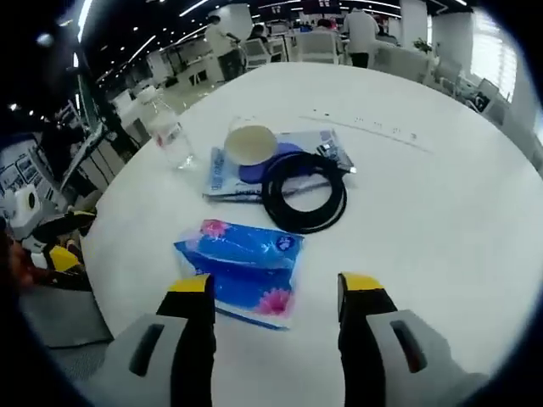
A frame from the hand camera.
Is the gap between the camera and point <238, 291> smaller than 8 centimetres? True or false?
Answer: False
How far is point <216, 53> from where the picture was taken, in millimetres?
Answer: About 2494 millimetres
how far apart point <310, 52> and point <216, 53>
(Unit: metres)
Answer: About 2.076 metres
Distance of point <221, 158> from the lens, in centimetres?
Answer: About 28.6 centimetres
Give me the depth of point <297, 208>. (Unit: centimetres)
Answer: About 22.5 centimetres
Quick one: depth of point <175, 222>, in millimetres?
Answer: About 246 millimetres
